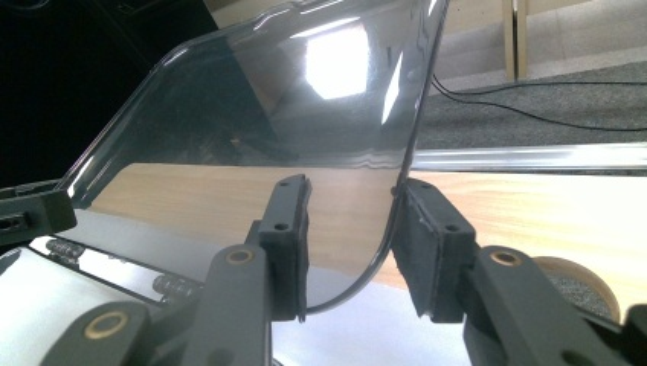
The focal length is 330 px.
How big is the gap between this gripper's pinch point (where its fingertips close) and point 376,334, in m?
0.096

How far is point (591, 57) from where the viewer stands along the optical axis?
113.9 centimetres

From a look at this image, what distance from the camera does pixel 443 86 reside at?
4.471ft

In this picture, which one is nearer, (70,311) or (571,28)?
(70,311)

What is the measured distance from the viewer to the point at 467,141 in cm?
112.3

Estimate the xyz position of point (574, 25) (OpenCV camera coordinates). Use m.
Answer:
(0.964, -0.603, 1.260)

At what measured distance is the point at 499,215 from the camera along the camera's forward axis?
0.689ft

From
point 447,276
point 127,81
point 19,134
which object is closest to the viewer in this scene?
point 447,276

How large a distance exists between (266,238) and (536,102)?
1.295 metres

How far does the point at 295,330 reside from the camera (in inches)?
7.54

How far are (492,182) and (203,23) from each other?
109.8 cm

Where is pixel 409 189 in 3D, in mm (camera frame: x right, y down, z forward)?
(24, 2, 94)

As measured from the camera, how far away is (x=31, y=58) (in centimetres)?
106.9

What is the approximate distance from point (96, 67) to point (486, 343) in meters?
1.503

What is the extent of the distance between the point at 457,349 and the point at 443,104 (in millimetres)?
1272

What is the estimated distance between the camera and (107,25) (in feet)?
3.716

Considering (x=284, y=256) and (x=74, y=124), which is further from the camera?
(x=74, y=124)

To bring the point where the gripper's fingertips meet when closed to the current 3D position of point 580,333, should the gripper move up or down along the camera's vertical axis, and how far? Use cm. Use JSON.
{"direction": "down", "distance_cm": 1.7}

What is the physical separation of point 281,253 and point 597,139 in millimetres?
1181

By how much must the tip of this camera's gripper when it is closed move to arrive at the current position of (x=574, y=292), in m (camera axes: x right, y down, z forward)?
(0.126, 0.052, 0.063)

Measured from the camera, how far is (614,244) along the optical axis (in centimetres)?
17.4

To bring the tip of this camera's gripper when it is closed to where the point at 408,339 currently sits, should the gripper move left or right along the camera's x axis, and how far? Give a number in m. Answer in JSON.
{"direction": "right", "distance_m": 0.033}

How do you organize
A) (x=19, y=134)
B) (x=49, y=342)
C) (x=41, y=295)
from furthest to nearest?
(x=19, y=134) > (x=41, y=295) > (x=49, y=342)

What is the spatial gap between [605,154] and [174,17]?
1346mm

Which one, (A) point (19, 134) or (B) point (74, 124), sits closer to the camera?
(A) point (19, 134)

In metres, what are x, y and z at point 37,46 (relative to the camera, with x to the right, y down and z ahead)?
(-0.936, -0.445, 1.080)

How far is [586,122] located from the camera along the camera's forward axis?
98.4 cm
